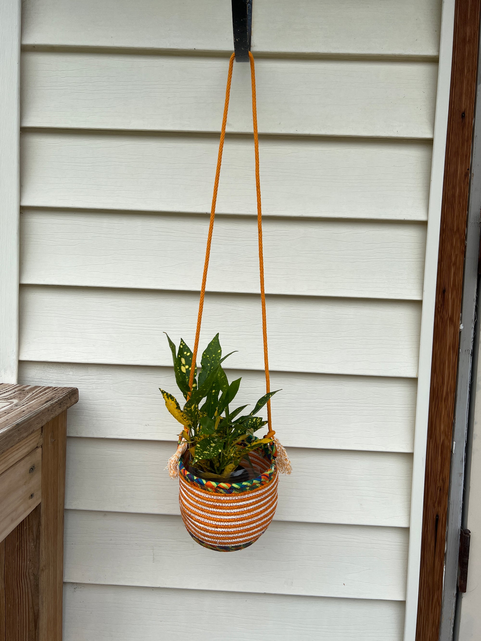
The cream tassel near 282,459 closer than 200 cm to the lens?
yes

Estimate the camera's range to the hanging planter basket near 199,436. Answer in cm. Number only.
74.7

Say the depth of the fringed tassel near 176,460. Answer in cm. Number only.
74.6

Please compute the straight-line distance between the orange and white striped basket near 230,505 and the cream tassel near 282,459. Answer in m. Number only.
0.113

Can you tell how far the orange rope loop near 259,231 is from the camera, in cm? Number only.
80.2

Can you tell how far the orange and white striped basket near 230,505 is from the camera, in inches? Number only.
27.8

